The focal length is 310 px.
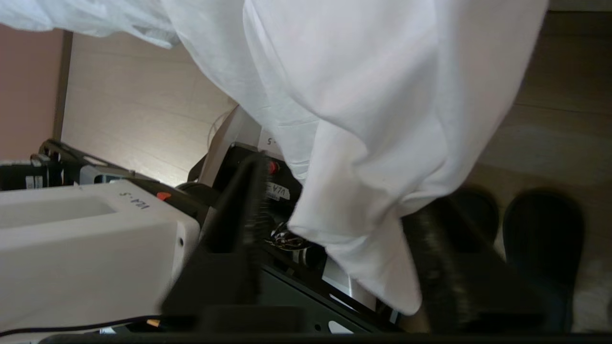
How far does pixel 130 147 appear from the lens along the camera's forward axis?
1.514 m

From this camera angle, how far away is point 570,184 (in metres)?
0.567

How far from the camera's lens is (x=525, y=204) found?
595mm

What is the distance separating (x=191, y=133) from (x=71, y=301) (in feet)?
3.245

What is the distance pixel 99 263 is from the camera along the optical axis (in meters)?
0.305

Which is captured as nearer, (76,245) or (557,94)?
(76,245)

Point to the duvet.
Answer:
(358, 120)

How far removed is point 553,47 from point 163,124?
51.62 inches

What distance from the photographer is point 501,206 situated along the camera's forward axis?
62.4 cm

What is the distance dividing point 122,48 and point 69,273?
58.21 inches

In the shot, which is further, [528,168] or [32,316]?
[528,168]

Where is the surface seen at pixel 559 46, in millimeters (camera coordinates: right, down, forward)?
(457, -229, 555)

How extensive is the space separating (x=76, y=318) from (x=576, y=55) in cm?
82.5

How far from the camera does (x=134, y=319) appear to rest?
329 millimetres

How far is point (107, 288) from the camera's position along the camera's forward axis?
1.027 feet

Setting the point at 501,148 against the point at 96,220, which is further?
the point at 501,148

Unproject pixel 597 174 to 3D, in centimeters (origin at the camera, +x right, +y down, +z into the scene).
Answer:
(52.1, 0.2, 54.9)

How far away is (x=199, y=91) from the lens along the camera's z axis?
3.790 ft
